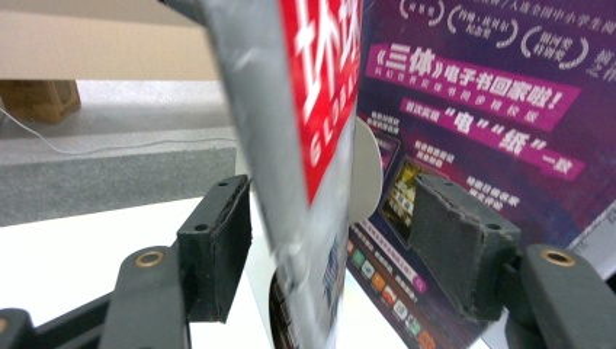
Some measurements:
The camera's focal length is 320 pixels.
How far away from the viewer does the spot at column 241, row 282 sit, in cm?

It's 28.3 cm away.

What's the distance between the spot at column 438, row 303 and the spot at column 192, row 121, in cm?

Somewhere around 175.7 cm.

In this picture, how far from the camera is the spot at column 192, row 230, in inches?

I'd estimate 2.8 in.

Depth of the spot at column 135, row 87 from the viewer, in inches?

It's about 77.1 in away.

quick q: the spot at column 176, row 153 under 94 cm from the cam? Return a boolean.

false

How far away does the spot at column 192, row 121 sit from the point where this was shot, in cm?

Roughly 177.3 cm.

